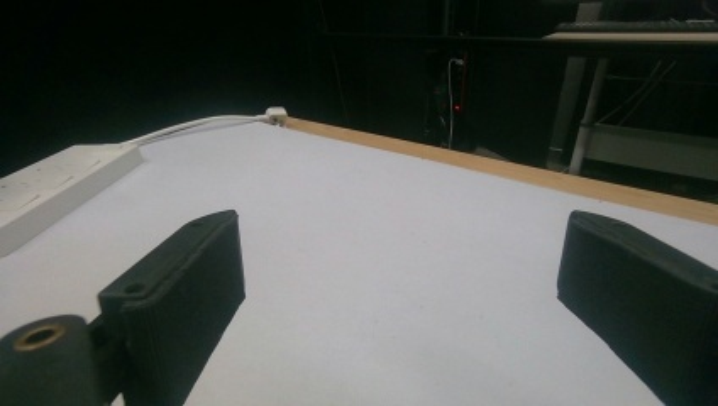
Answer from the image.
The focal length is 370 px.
Q1. I want to know how far the spot at pixel (678,34) is from the camera.
1: 1.45 m
2: 0.90 m
A1. 2

Q2. Please report the distance between the lens and the spot at pixel (107,161).
1: 0.21 m
2: 0.44 m
A2. 2

Q3. Along the viewing direction, how far away is the spot at pixel (105,308)?
1: 0.09 m
2: 0.06 m
A3. 2

Q4. Could you check which is nearer to the camera, the spot at pixel (302,166) or the spot at pixel (161,75)?
1: the spot at pixel (161,75)
2: the spot at pixel (302,166)
A4. 2

Q5. Distance between the spot at pixel (678,34) and the spot at pixel (107,161) please
1: 2.61 m
2: 0.59 m
3: 1.24 m
A5. 3

Q6. For the spot at pixel (415,244) and the spot at pixel (678,44), which is farther from the camera?
1: the spot at pixel (415,244)
2: the spot at pixel (678,44)
A6. 2

Q7. The spot at pixel (105,308) and the spot at pixel (678,44): distance?
1: 0.57 m
2: 1.13 m
A7. 2

